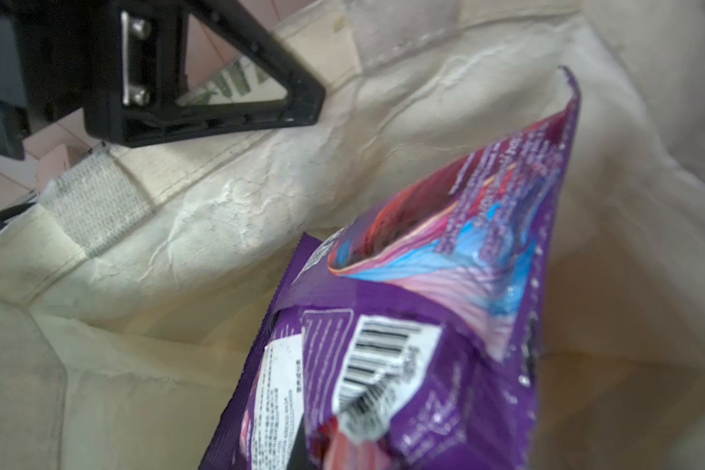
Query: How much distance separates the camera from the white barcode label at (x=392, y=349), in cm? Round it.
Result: Roughly 6 cm.
